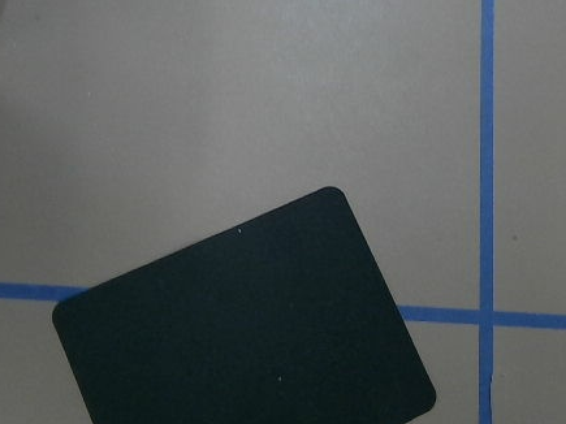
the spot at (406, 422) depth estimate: 0.406 m
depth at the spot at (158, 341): 0.387 m
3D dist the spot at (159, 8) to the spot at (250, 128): 0.106 m
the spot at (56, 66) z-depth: 0.396 m
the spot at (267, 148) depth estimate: 0.412 m
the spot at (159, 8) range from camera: 0.411 m
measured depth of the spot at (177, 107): 0.405 m
